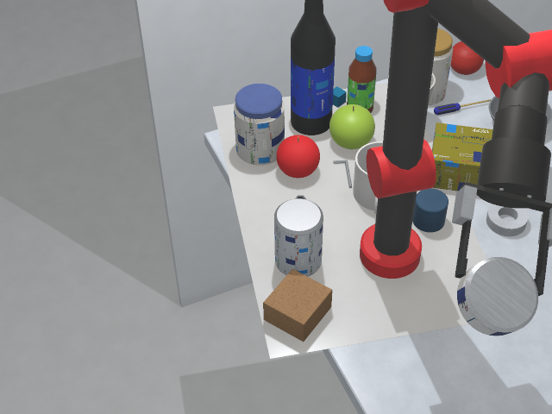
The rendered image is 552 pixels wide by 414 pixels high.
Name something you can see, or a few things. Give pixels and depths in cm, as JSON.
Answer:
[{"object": "bottle", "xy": [362, 78], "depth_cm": 160.7}]

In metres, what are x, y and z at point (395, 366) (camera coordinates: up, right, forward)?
(-0.229, 0.172, 1.299)

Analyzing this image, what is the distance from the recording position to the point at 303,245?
1.35m

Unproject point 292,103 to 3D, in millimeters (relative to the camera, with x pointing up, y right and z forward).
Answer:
(184, 30, 1612)

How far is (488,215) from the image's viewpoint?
4.830 feet

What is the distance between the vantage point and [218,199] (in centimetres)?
229.2

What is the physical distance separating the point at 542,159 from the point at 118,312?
67.13 inches

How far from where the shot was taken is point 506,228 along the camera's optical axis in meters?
1.45

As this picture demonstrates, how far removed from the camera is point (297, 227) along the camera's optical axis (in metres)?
1.34

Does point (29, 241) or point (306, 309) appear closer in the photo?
point (306, 309)

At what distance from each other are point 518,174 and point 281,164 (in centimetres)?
57.8

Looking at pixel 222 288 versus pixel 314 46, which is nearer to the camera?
pixel 314 46

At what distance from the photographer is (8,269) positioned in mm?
2635

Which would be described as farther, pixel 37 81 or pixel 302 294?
pixel 37 81

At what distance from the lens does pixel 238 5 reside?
1905mm

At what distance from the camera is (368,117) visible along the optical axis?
1570mm

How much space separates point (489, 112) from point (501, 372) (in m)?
0.57

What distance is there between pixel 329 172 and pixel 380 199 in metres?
0.26
